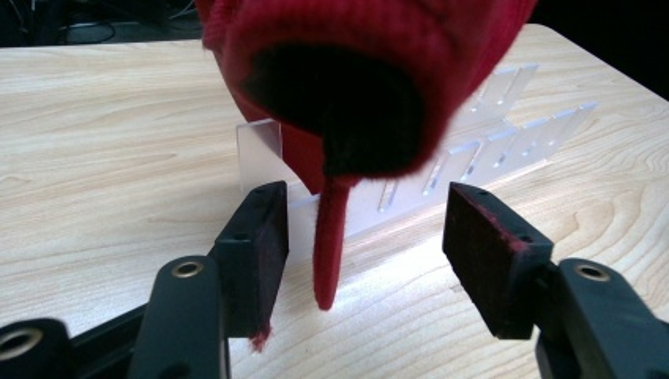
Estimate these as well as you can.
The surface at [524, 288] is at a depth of 2.9 inches.
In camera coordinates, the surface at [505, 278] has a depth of 3.0 inches.
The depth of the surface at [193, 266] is 2.8 inches.
